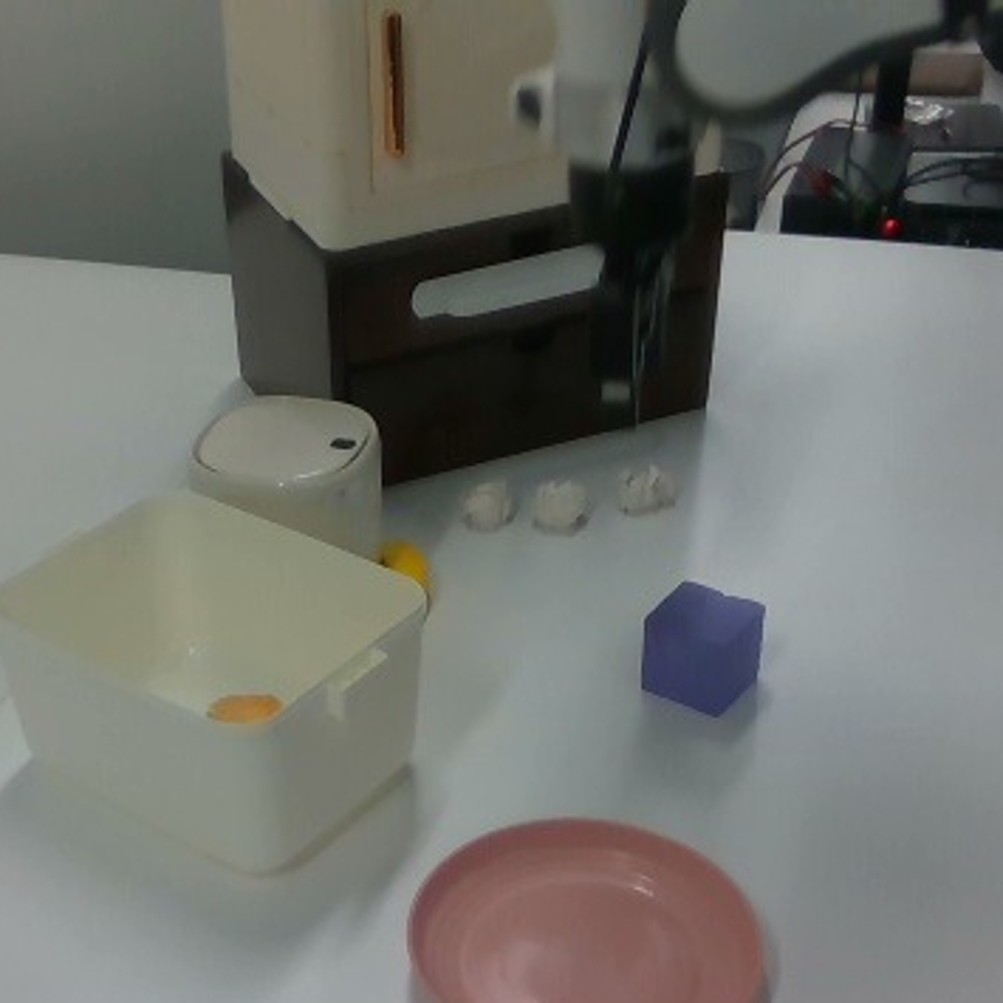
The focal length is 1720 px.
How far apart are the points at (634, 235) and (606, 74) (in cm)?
10.0
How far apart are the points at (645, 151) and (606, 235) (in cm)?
6.0
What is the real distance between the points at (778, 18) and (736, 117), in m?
0.06
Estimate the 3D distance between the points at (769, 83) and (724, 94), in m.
0.02
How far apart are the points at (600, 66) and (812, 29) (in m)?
0.16
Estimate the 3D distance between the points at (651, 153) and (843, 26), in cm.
17.2
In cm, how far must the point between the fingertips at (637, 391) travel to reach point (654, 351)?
4.4
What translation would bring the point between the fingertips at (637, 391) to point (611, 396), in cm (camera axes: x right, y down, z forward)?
-2.7, 1.3, -5.6
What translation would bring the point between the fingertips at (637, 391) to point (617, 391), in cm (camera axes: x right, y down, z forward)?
-2.4, 1.0, -5.9
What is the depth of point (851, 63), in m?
0.84
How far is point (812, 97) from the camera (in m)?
0.86
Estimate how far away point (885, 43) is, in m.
0.83
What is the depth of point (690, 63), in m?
0.85
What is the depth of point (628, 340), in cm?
102.9
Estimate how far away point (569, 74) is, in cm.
98.0
